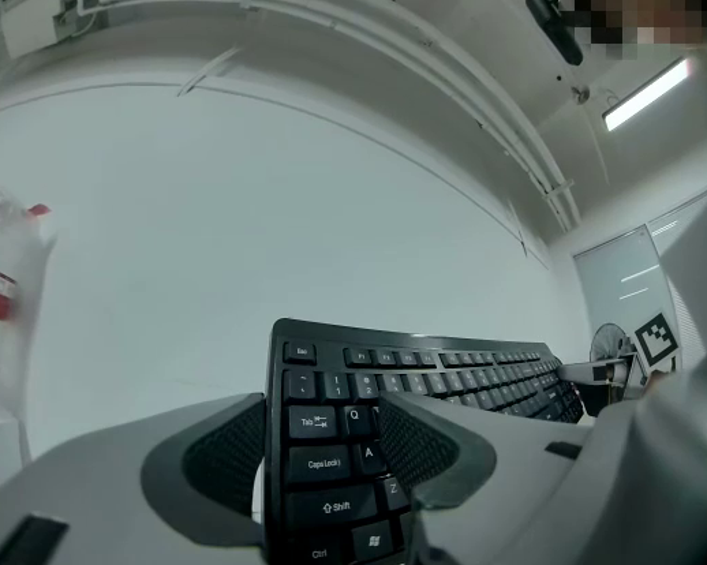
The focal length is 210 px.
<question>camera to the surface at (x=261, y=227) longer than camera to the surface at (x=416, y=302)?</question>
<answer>Nope.</answer>
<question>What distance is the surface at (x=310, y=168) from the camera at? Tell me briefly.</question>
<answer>About 68.9 cm from the camera.</answer>
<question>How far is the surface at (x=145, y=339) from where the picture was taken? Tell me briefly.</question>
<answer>30.7 cm, roughly.</answer>
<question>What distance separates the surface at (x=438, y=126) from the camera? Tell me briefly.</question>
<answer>I'd estimate 171.1 cm.</answer>
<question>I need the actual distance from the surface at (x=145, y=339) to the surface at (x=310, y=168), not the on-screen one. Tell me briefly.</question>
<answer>My estimate is 72.7 cm.</answer>
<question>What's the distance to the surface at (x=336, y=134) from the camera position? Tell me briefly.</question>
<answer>83.6 cm.</answer>
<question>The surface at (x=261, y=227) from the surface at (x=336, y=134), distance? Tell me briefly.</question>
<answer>Estimated: 64.1 cm.</answer>
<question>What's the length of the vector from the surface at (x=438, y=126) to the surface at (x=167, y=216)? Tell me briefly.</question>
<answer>The distance is about 231.8 cm.</answer>
